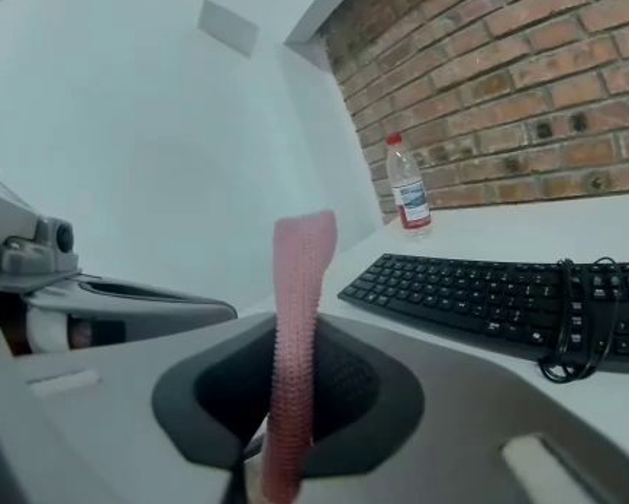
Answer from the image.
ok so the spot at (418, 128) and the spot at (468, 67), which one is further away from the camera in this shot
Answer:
The spot at (418, 128).
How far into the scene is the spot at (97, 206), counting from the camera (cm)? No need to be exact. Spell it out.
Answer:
Forty-three centimetres.
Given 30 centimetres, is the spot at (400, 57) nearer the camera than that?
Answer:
No.
